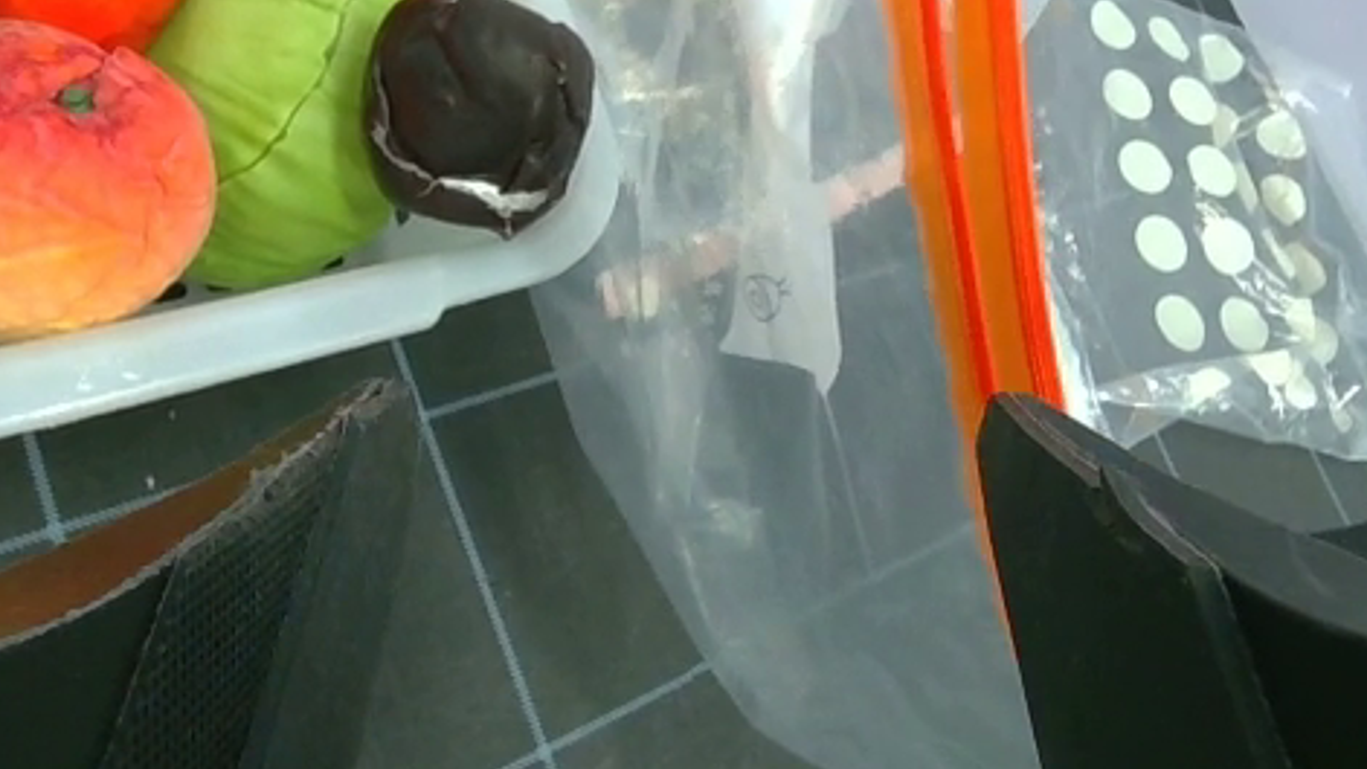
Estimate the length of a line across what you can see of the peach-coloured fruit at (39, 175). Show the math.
Real span ≈ 6.3 cm
Endpoints: (18, 20), (62, 333)
Apparent span = √((62 - 18)² + (333 - 20)²) = 316 px
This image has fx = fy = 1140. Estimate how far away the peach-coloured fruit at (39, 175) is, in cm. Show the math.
Distance = focal length · real span / apparent span = 1140 · 6.3 / 316 = 22.7 cm
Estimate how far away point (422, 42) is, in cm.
24.8
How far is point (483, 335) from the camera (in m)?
0.38
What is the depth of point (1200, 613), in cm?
8.4
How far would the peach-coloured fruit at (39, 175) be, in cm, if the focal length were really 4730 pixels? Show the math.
Distance = focal length · real span / apparent span = 4730 · 6.3 / 316 = 94.3 cm
